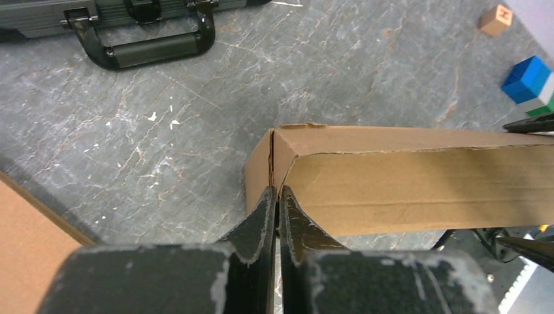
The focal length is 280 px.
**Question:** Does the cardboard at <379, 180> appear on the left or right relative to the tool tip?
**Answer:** right

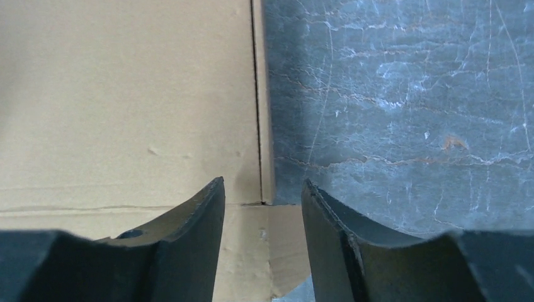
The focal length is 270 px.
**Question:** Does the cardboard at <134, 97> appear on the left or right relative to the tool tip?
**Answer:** left

